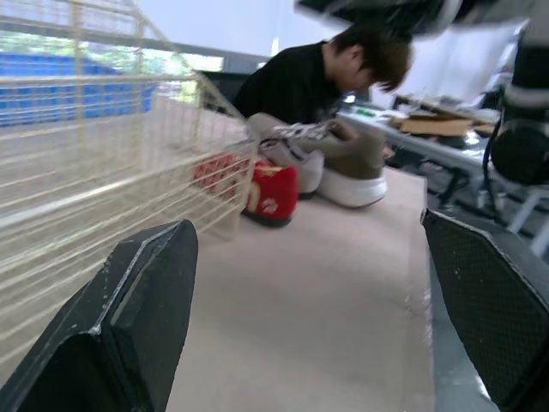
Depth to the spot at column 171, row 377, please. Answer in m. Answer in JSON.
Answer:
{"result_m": 0.072}
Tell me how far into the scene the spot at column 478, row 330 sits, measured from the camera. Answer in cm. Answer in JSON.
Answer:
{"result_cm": 7.4}
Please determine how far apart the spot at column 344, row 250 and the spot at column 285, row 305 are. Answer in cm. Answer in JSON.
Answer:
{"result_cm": 11.9}
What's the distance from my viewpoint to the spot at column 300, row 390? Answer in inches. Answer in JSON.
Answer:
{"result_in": 7.9}
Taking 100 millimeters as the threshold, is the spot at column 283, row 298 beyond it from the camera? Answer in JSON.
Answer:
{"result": true}
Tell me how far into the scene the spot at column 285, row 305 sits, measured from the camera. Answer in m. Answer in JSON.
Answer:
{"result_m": 0.264}
